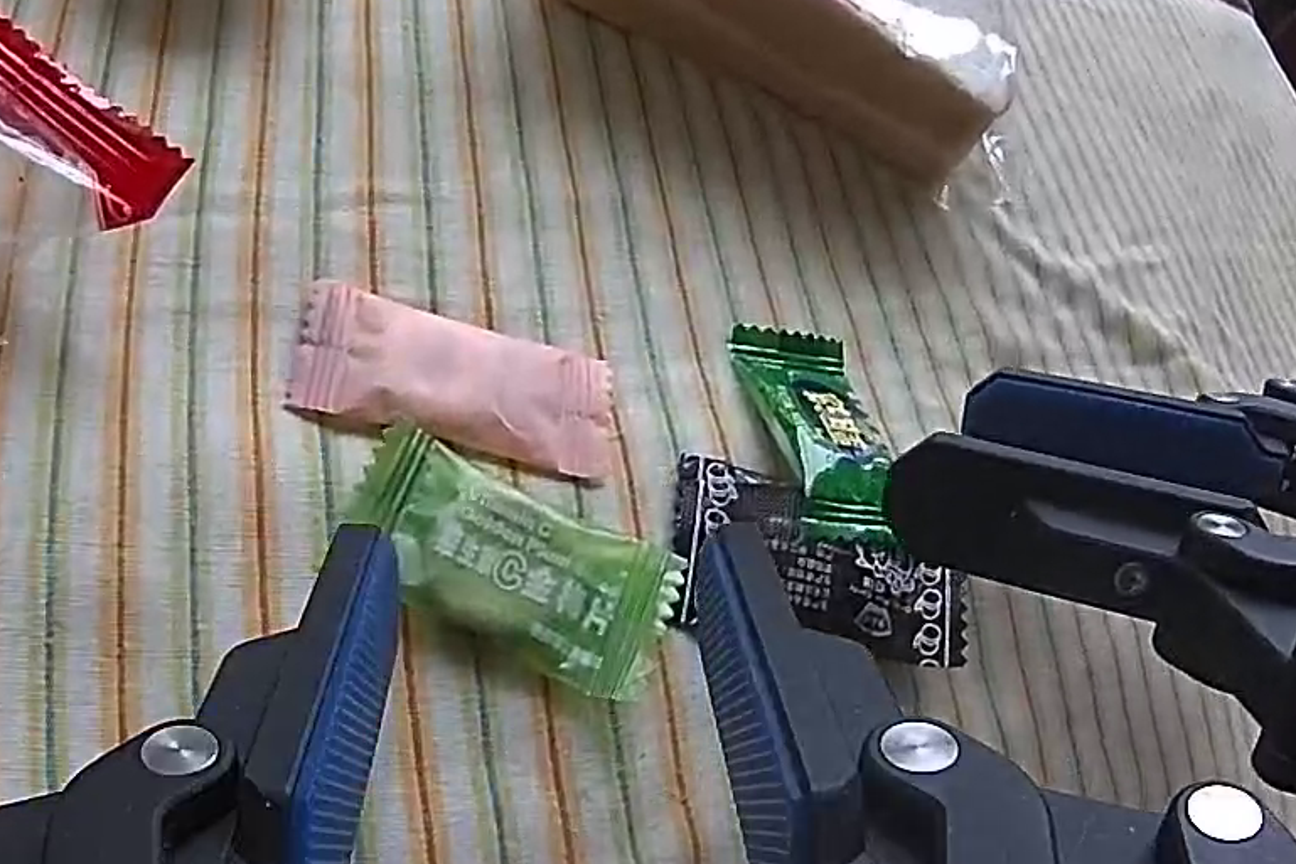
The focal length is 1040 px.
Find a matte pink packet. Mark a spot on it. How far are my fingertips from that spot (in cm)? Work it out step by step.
Where the fingertips would meet: pixel (545, 556), depth ≈ 13.1 cm
Matte pink packet: pixel (376, 362), depth ≈ 14.9 cm
Ahead = object depth − fingertip depth = 14.9 − 13.1 = 1.8 cm
Right of the fingertips ≈ -2.5 cm
Down from the fingertips ≈ -2.4 cm
Straight-line distance = √(ahead² + right² + down²) = √(1.8² + (-2.5)² + (-2.4)²) = 3.9 cm
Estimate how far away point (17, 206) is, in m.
0.13
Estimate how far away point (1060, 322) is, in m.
0.22
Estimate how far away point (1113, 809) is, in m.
0.07
